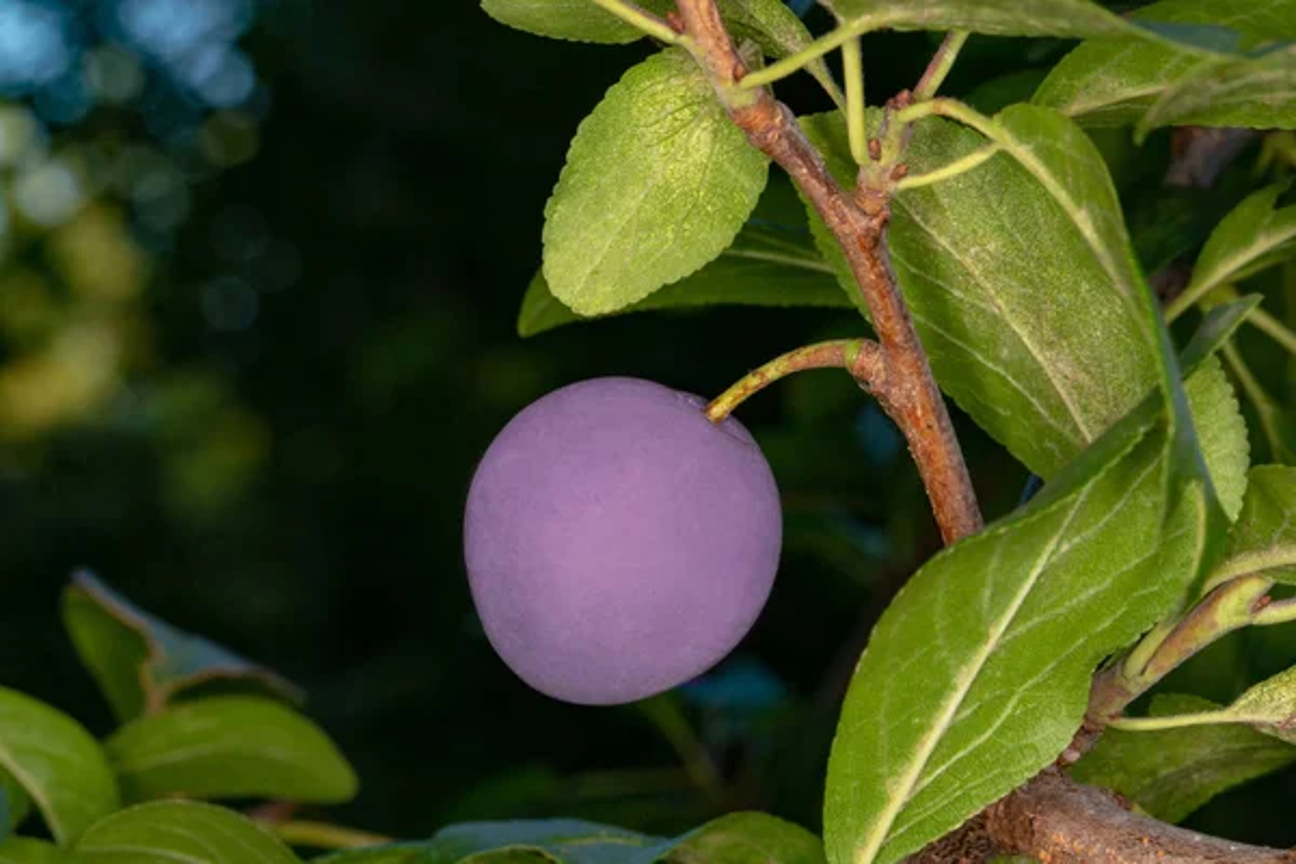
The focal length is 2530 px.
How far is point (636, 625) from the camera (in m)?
0.34
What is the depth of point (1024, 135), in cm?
31.0
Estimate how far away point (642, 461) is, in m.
0.34
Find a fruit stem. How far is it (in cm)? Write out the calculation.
Location: (802, 361)
Edges: (707, 407), (880, 348)
Span in the image = √((880 − 707)² + (407 − 348)²) = 183 px
Real span ≈ 2.4 cm
Depth = focal length × real span / span in the image = 2530 × 2.4 / 183 = 33.2 cm
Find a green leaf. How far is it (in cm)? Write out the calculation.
Location: (1018, 284)
Edges: (936, 119), (1091, 439)
Span in the image = √((1091 − 936)² + (439 − 119)²) = 356 px
Real span ≈ 4.8 cm
Depth = focal length × real span / span in the image = 2530 × 4.8 / 356 = 34.1 cm
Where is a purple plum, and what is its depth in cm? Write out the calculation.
Location: (621, 538)
Edges: (530, 681), (703, 400)
Span in the image = √((703 − 530)² + (681 − 400)²) = 330 px
Real span ≈ 4.5 cm
Depth = focal length × real span / span in the image = 2530 × 4.5 / 330 = 34.5 cm
